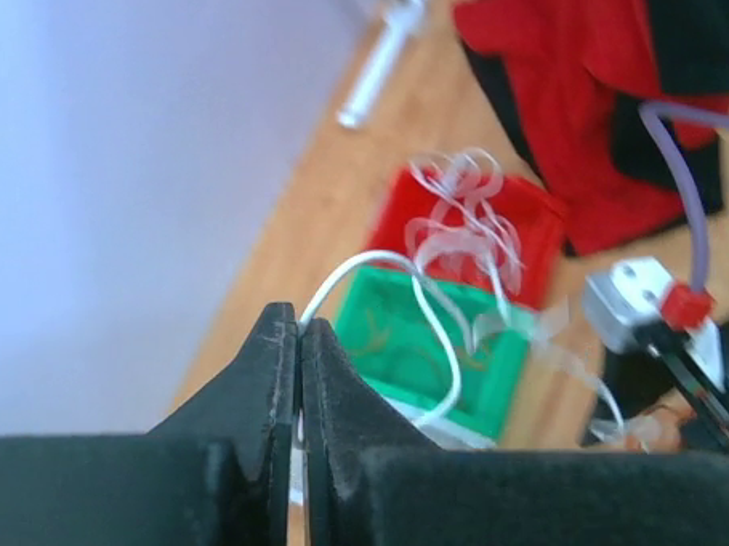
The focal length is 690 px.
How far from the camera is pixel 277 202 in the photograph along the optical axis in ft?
3.064

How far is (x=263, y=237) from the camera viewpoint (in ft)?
3.010

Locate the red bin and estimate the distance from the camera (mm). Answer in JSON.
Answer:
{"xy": [545, 237], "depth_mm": 697}

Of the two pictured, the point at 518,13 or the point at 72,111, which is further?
the point at 518,13

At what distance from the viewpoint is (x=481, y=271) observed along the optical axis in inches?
28.08

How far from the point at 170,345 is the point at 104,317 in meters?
0.110

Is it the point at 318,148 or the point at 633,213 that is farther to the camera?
the point at 318,148

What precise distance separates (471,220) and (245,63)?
346 mm

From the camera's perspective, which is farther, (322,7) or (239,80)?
(322,7)

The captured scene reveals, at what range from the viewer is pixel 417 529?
33 millimetres

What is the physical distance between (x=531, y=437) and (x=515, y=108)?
376mm

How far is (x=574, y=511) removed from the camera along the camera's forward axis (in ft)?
0.112

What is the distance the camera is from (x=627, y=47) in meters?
0.489

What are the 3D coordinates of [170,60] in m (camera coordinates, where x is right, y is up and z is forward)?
(-0.217, 0.238, 0.746)

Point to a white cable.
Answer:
(386,256)

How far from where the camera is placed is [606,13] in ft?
1.611

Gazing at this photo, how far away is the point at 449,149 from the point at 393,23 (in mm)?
226

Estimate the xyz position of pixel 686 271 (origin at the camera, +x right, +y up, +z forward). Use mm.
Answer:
(292, 3, 658)

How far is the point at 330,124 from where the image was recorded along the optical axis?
37.40 inches
